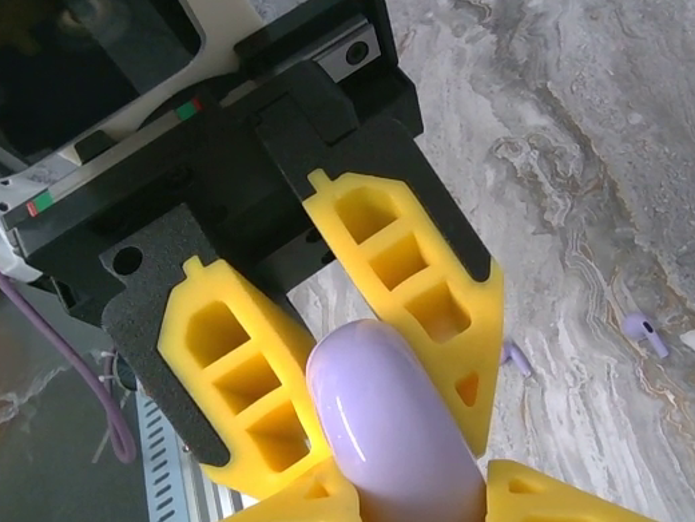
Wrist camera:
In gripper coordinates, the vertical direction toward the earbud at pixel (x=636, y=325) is down.
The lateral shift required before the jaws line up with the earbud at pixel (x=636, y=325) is 13.0 centimeters to the right.
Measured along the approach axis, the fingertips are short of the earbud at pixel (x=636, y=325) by 20.7 centimeters.
